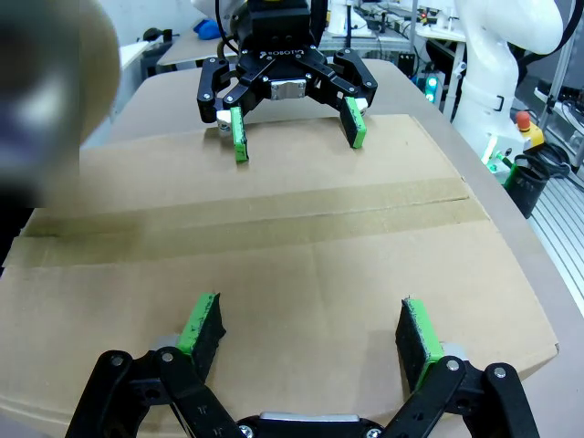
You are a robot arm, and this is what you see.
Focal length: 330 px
Input: Who's closer to the camera, the point at (361, 330) or the point at (186, 373)? Reply in plain English.
Output: The point at (186, 373) is closer to the camera.
Input: How much distance lies between the point at (198, 148) and the point at (361, 330), point to point? Reply in plain English.
Output: I get 19.3 centimetres.
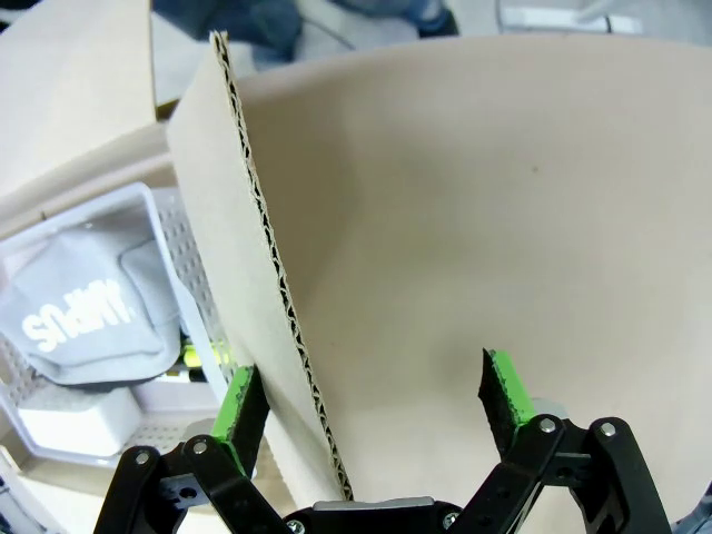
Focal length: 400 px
Input: Who's closer to the camera, the point at (319, 354) or the point at (379, 179)? Reply in plain English.
Output: The point at (379, 179) is closer to the camera.
Input: How much distance lies between the point at (452, 238) and the point at (319, 354), point to point? Reply in plain English.
Output: I get 13.5 centimetres.
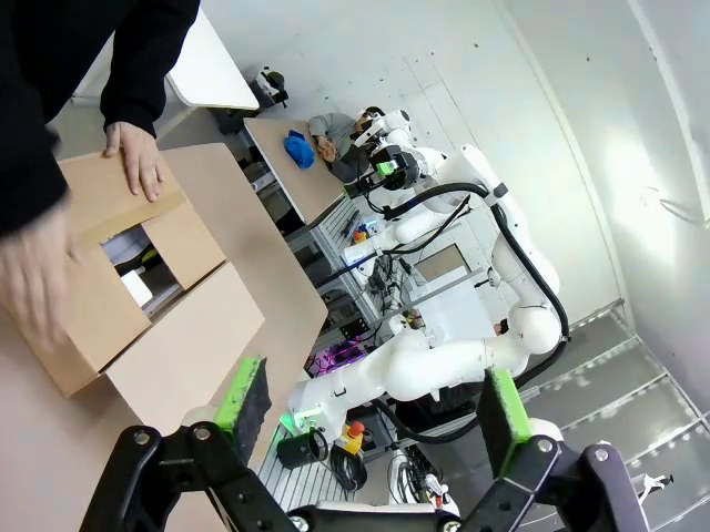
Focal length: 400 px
Input: Who's closer to the camera, the point at (318, 249) or the point at (439, 478)? Reply in plain English.
Output: The point at (439, 478) is closer to the camera.
Input: How much distance lies between the point at (295, 133) and the point at (193, 223), point to point? Reply in plain English.
Output: I get 152.7 centimetres.
